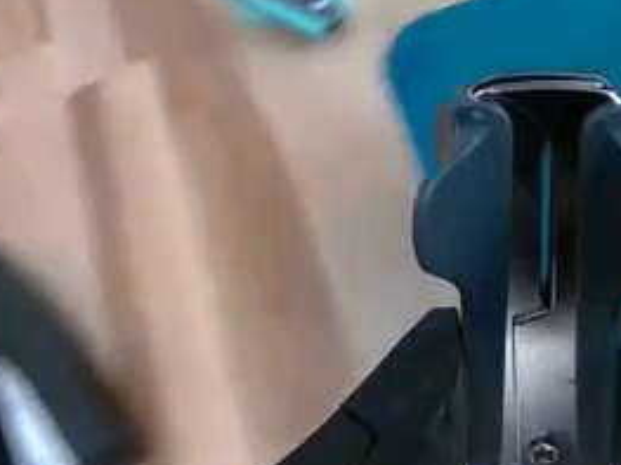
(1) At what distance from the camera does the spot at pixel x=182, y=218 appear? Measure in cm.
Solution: 33.5 cm
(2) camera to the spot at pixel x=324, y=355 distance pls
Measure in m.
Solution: 0.285 m
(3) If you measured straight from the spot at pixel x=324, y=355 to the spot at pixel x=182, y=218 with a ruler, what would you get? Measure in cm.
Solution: 9.1 cm
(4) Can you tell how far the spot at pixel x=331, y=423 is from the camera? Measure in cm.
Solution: 7.4 cm
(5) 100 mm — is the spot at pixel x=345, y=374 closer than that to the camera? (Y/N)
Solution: N
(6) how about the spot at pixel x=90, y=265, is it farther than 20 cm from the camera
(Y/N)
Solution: Y
